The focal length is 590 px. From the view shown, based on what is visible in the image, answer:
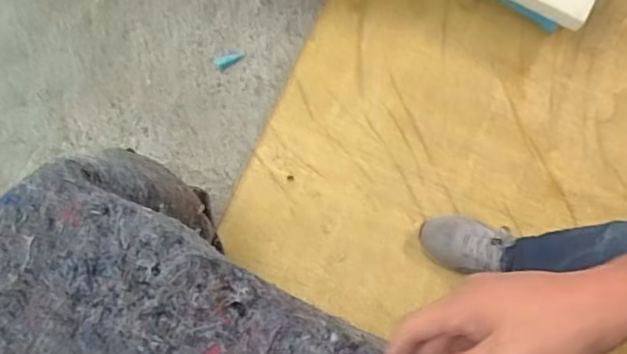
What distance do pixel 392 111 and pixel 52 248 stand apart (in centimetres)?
81.9

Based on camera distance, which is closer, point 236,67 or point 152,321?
point 152,321

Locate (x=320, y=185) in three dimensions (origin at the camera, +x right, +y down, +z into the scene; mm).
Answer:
(14, 17, 1169)

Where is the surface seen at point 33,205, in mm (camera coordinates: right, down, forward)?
(-249, 26, 527)

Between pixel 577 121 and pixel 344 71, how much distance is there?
48.1 cm

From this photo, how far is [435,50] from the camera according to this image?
124.6cm

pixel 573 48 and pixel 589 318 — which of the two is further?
pixel 573 48

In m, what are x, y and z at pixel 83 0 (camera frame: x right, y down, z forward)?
(-0.492, -0.376, 1.267)

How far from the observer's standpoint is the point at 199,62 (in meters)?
1.245

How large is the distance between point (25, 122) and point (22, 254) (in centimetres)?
76.8

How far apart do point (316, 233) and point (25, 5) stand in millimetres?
778

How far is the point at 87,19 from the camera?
49.58 inches

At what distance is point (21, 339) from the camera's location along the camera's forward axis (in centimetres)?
49.8

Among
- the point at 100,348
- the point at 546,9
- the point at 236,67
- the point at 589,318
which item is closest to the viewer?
the point at 589,318

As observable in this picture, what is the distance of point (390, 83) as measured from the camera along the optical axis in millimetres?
1229

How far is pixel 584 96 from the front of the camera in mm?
1203

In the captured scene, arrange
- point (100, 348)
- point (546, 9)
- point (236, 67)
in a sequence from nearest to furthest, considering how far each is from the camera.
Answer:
point (100, 348), point (546, 9), point (236, 67)

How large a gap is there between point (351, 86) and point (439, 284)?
432 mm

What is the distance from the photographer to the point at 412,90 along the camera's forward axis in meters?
1.228

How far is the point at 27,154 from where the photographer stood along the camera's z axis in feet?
3.863

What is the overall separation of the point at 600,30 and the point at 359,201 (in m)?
0.618

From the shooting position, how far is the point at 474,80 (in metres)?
1.230
